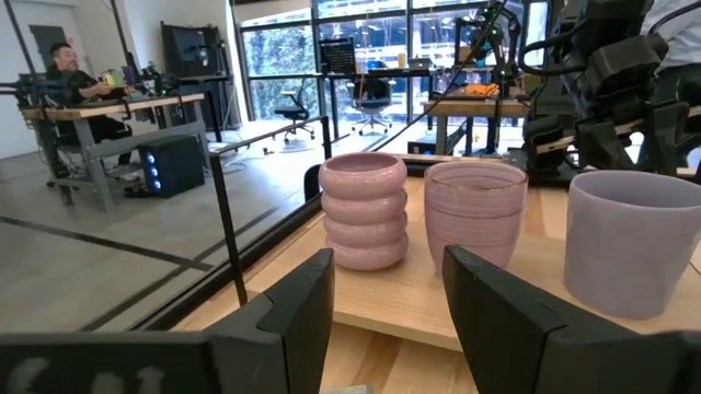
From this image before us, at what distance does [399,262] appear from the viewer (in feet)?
1.234

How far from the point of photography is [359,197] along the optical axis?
1.071ft

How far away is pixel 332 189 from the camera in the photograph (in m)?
0.333

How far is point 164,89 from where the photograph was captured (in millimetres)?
2998

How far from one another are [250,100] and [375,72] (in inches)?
76.43

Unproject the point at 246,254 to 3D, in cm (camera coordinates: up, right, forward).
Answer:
(-7.0, -13.9, 45.9)

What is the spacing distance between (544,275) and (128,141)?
306.7cm

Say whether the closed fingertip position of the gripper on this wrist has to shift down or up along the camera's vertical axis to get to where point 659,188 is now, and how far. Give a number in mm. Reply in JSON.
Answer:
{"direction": "up", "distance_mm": 29}

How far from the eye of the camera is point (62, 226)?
98.05 inches

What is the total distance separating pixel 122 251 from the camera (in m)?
2.117

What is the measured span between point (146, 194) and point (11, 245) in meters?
0.922

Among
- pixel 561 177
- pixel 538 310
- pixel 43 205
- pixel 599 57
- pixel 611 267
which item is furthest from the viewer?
pixel 43 205

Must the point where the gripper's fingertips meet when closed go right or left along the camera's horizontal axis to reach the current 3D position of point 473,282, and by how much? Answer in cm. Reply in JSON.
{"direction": "right", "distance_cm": 1.8}

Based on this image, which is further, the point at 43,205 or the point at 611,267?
the point at 43,205

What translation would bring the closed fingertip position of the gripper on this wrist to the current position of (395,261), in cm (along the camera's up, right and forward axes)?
(-4.2, 3.2, 24.9)

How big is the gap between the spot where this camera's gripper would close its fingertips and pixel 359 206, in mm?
221

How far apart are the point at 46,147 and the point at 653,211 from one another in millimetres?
3427

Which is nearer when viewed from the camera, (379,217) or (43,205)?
(379,217)

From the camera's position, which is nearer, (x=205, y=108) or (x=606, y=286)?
(x=606, y=286)

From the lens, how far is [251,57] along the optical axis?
178.44 inches

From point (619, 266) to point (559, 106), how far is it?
42.6 centimetres

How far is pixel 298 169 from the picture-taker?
3526 millimetres

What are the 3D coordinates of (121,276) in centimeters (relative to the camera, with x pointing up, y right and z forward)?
(-40.3, -123.4, 186.1)

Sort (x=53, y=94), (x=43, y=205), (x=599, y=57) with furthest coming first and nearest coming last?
(x=43, y=205) > (x=53, y=94) > (x=599, y=57)

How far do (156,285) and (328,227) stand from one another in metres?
1.761

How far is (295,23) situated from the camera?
4269mm

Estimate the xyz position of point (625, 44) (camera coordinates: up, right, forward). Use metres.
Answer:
(0.151, 0.262, 0.339)
